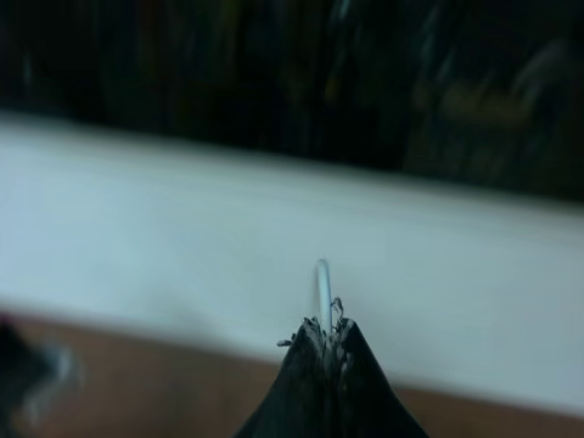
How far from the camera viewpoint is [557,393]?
0.685 metres

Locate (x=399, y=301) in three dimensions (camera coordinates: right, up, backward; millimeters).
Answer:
(182, -138, -653)

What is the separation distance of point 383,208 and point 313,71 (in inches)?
8.45

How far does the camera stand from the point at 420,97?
0.500m

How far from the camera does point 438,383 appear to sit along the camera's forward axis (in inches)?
27.34

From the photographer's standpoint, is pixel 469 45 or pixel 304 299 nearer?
pixel 469 45

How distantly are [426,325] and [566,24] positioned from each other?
482 mm

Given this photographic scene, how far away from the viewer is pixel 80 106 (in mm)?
611

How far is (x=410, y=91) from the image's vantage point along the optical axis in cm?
49.9

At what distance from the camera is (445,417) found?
2.103 ft

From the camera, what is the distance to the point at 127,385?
0.671 m

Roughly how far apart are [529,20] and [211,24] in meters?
0.386

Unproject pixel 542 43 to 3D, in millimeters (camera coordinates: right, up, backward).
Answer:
(295, 207, -439)

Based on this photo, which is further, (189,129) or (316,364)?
(189,129)

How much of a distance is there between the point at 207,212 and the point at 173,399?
12.14 inches

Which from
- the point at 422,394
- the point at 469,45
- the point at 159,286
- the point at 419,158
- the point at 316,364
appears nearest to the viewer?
the point at 316,364

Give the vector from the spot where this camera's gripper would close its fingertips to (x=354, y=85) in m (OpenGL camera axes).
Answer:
(0.076, 0.209, -0.415)

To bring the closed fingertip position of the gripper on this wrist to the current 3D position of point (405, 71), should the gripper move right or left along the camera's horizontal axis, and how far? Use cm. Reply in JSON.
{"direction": "right", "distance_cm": 13.7}

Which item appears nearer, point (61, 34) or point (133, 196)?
point (61, 34)

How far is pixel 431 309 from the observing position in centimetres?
64.8

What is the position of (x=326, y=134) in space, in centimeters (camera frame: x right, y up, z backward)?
(5.0, 11.9, -55.3)

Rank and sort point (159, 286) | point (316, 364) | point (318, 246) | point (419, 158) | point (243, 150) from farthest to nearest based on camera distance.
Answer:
point (159, 286), point (318, 246), point (243, 150), point (419, 158), point (316, 364)

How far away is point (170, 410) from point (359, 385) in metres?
0.664

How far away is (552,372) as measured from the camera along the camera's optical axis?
667 mm

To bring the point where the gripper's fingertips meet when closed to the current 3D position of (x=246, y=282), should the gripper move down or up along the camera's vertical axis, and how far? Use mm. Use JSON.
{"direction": "down", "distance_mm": 78}

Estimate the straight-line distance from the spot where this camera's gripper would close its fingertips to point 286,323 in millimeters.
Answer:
661

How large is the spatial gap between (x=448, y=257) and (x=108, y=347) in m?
0.608
